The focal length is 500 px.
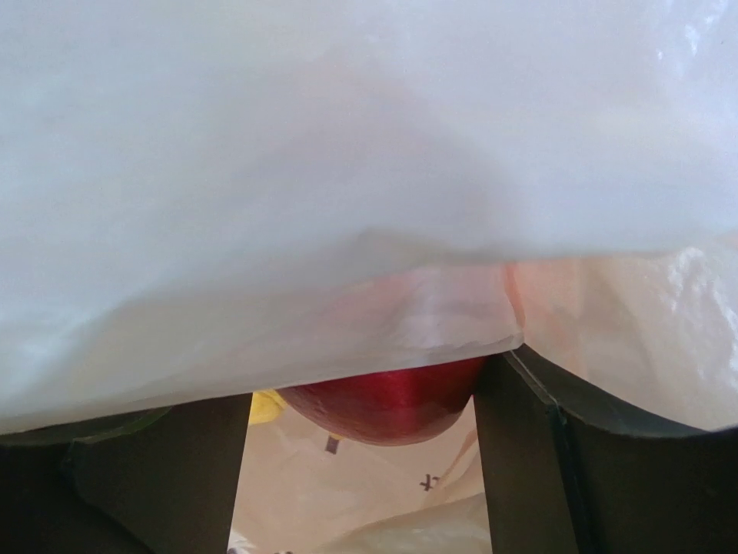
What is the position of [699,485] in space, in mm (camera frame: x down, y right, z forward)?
(20, 32, 48)

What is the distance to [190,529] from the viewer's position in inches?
3.65

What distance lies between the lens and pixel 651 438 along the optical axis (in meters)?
0.05

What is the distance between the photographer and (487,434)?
119mm

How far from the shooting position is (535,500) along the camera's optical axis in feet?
0.28

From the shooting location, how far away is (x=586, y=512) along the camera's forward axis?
6.8 centimetres

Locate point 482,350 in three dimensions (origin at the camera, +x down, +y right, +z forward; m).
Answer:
(0.018, 0.027, 0.120)

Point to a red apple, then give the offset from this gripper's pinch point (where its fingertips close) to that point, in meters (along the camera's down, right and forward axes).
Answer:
(389, 402), offset (0.014, 0.008, -0.029)

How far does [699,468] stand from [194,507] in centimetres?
8.5

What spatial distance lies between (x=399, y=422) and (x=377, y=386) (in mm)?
12

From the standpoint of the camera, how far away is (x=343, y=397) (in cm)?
12.0

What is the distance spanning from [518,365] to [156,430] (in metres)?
0.07

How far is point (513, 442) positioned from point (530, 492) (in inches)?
0.46

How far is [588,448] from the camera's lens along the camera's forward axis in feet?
0.22

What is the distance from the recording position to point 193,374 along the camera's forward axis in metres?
0.10
